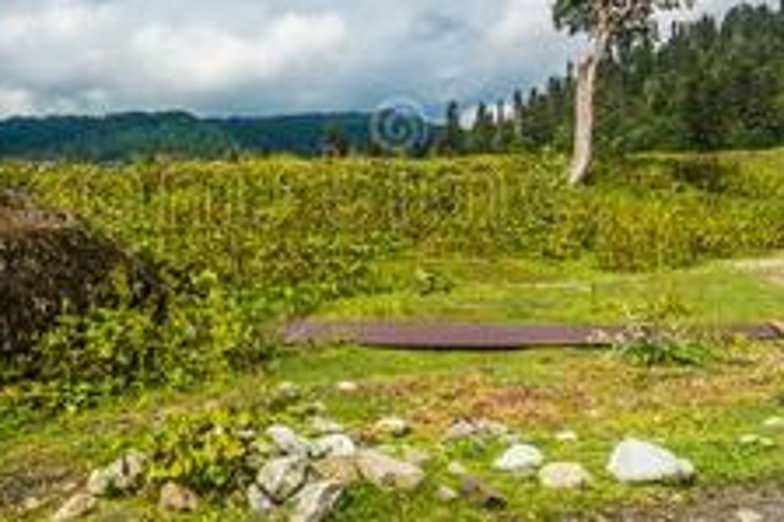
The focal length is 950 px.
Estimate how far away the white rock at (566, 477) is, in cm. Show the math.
Edges: (535, 475), (591, 475)
Real size ≈ 30.6 cm
Apparent size = 591 − 535 = 56 px
Distance = focal length × real size ÷ apparent size = 950 × 30.6 ÷ 56 = 519.1 cm
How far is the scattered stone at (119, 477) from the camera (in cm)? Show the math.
Edges: (87, 492), (146, 461)
Real size ≈ 40.1 cm
Apparent size = √((146 − 87)² + (492 − 461)²) = 67 px
Distance = focal length × real size ÷ apparent size = 950 × 40.1 ÷ 67 = 568.6 cm
